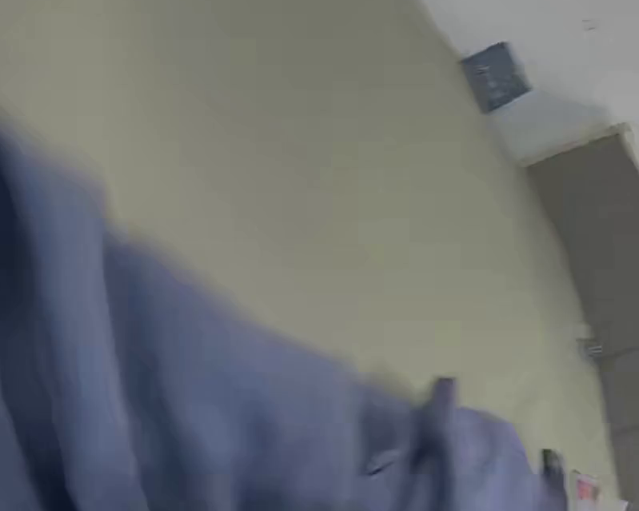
1. Is the spot at (525, 149) farther from the camera than the spot at (531, 282), or is it the other way around?
The spot at (525, 149).
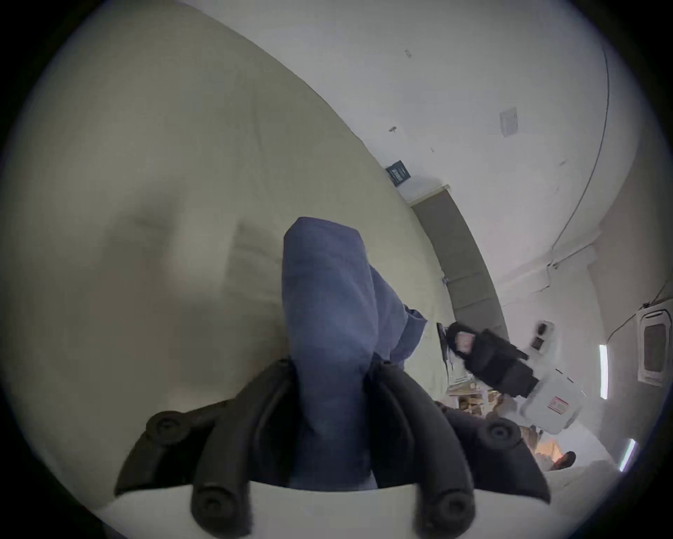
2. Is the spot at (410, 192) farther from the camera than the spot at (328, 198), or is it the other way around?
The spot at (410, 192).
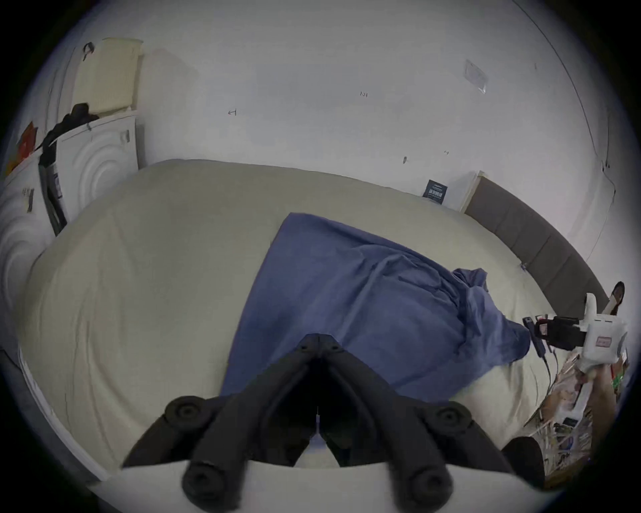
3. Is the spot at (411, 386) farther from the camera than the spot at (271, 232), or is it the other way around?
The spot at (271, 232).
